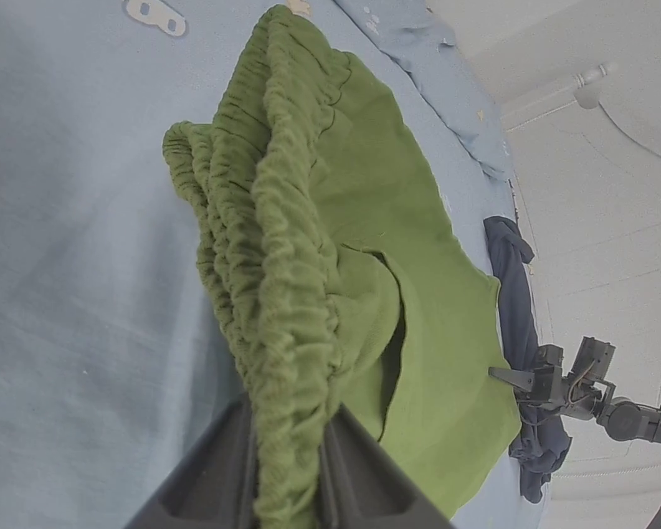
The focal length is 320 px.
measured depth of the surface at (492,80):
53.8 in
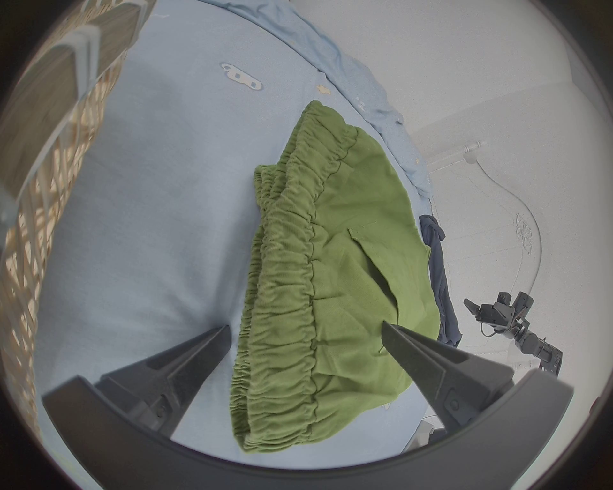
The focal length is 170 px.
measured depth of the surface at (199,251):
2.9 in
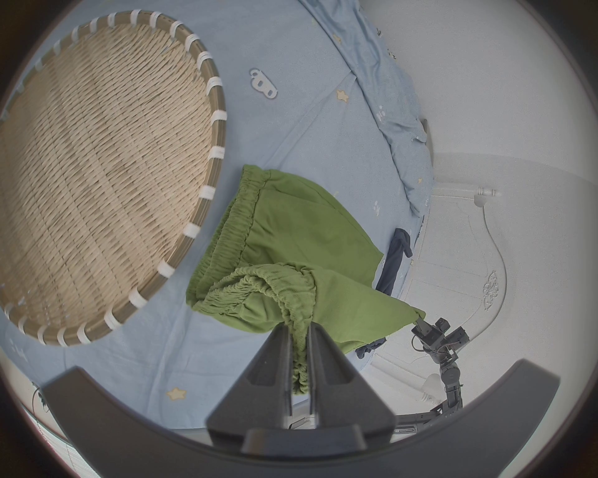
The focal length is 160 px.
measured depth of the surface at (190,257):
6.2 in
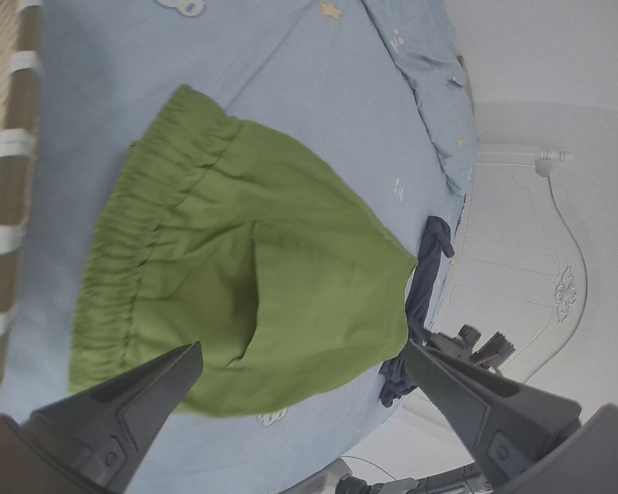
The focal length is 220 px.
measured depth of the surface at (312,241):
8.2 in
